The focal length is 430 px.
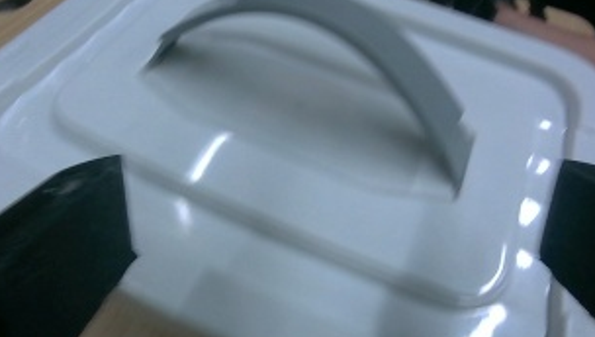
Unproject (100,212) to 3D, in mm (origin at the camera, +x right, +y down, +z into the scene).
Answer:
(-34, 8, 74)

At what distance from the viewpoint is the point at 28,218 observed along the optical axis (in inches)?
2.48

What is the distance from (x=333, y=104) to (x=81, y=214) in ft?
0.382

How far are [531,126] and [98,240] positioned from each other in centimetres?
17.0

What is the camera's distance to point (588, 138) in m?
0.168

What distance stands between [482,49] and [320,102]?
0.283 ft

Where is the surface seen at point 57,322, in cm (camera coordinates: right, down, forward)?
(-3.7, 2.4, 6.6)

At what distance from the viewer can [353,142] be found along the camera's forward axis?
6.31 inches

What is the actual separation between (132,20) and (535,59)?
0.185 m

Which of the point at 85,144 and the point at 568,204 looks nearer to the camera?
the point at 568,204

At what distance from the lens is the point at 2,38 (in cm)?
35.6

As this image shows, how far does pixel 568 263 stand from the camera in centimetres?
8.0

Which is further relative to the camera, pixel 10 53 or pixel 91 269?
pixel 10 53

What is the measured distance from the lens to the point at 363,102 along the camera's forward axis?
6.71 inches

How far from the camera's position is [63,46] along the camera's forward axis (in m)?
0.177

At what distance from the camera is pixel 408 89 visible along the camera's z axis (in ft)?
0.456

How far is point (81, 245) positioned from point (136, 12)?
0.521 ft

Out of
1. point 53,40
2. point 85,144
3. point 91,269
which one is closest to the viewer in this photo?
point 91,269

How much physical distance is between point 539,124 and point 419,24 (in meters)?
0.071

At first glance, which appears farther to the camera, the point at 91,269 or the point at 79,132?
the point at 79,132

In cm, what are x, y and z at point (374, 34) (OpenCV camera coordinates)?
(2.6, -4.5, 14.3)

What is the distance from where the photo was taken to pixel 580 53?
0.958 feet

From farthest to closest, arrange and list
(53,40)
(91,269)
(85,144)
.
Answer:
(53,40) → (85,144) → (91,269)
